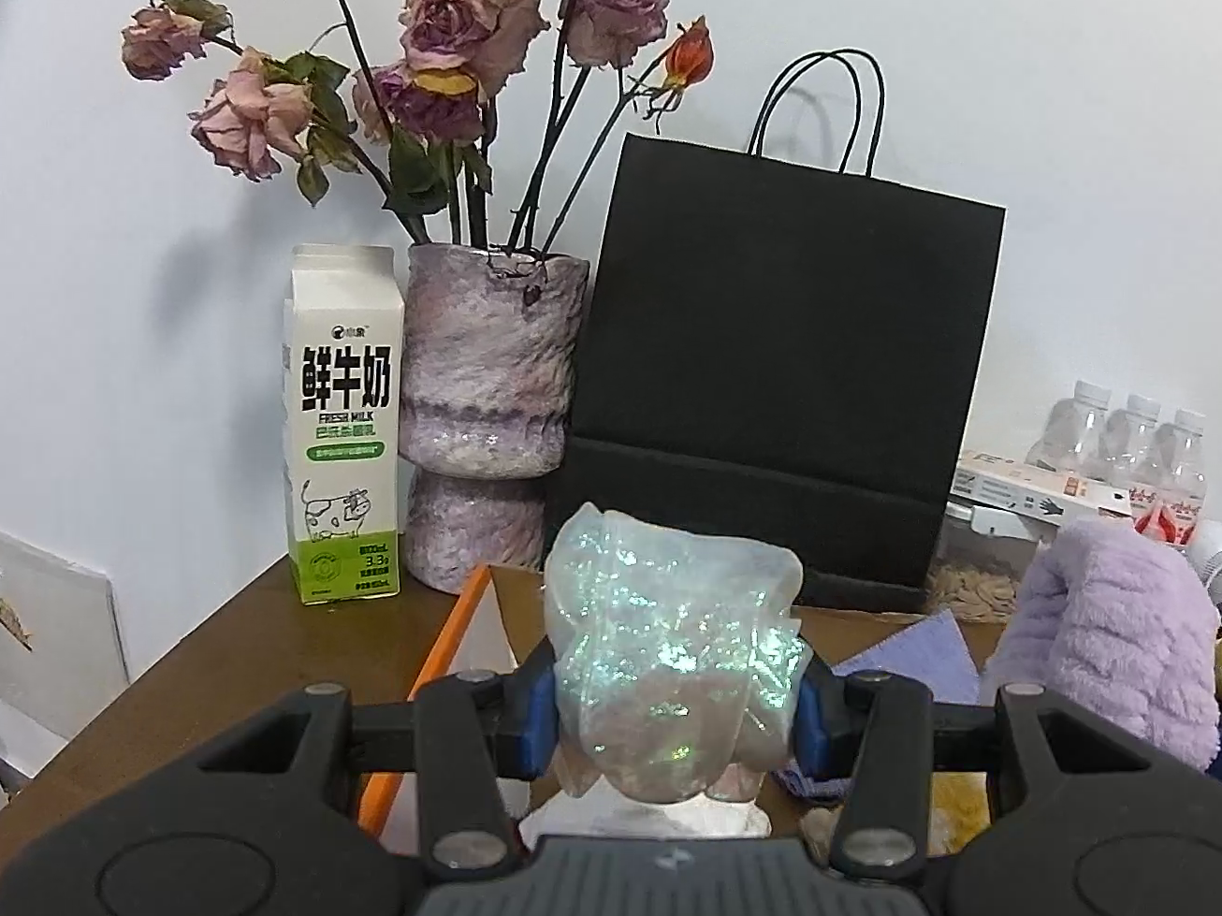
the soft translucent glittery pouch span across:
4.6 cm
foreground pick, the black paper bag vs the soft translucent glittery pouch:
The soft translucent glittery pouch
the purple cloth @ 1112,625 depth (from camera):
12.6 cm
